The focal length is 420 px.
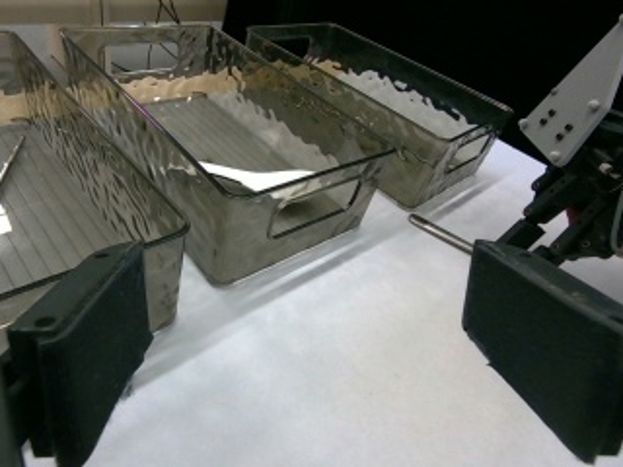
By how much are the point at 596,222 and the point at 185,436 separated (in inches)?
11.48

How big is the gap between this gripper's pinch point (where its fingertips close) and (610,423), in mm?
68

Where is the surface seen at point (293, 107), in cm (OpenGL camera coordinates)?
(-1.7, 11.4, -38.3)

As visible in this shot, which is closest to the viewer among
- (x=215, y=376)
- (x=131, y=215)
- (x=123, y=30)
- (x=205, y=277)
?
(x=215, y=376)

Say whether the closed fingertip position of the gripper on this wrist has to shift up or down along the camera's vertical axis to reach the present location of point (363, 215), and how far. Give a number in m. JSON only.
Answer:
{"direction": "up", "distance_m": 0.023}

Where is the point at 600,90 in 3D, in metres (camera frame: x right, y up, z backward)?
(0.173, 0.086, -0.268)

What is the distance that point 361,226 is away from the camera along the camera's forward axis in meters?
0.367

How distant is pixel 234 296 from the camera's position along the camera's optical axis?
0.898 ft

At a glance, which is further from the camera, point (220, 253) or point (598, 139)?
point (598, 139)

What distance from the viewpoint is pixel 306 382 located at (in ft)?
0.792

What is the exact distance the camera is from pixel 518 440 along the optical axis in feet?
0.824

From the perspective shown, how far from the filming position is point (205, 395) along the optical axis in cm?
21.9

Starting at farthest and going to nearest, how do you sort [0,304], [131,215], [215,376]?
[131,215] > [215,376] > [0,304]

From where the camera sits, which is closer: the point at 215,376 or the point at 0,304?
the point at 0,304

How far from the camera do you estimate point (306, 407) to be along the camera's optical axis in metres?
0.230

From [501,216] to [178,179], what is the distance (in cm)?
32.6

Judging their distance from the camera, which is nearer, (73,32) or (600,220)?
(600,220)

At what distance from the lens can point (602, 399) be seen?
0.069m

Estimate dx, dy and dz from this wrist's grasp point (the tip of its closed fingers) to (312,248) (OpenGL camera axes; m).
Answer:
(0.001, -0.004, -0.216)

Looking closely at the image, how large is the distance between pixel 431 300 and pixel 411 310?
0.071ft

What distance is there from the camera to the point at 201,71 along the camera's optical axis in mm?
453

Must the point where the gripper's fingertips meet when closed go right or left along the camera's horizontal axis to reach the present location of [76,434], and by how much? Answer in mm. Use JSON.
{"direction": "left", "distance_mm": 36}

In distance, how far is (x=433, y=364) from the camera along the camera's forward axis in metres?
0.276

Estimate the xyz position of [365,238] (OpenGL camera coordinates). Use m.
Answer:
(0.044, -0.004, -0.358)

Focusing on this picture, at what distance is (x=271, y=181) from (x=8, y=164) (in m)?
0.204

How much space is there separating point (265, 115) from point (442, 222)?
0.647ft

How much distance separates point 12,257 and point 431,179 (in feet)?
1.082
